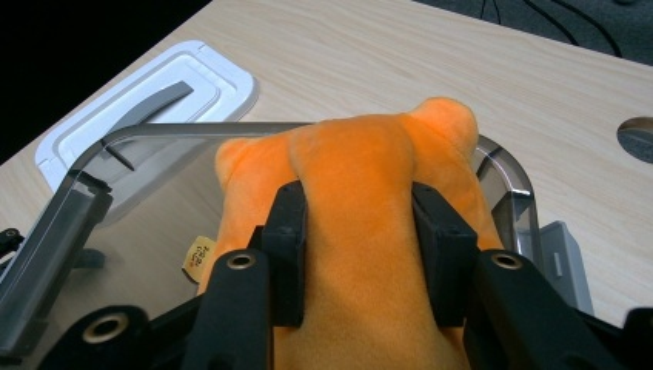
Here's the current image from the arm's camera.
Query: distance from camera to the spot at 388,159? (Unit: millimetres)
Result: 105
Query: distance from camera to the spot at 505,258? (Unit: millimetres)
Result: 70
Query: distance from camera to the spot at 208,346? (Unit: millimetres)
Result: 49
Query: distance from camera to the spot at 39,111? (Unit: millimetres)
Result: 462
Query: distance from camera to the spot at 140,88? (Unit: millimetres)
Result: 425
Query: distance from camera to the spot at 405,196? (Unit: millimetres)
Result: 94
